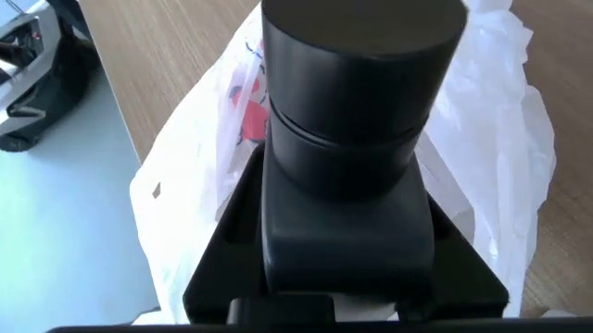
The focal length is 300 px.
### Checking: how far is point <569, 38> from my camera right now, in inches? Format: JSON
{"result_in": 10.1}

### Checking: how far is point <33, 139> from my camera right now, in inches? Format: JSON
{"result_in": 57.2}

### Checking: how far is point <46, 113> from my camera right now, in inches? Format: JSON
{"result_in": 55.1}

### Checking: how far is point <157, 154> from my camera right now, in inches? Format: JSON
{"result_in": 8.1}

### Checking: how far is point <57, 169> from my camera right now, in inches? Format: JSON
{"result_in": 55.7}

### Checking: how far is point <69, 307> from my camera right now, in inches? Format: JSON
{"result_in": 46.0}

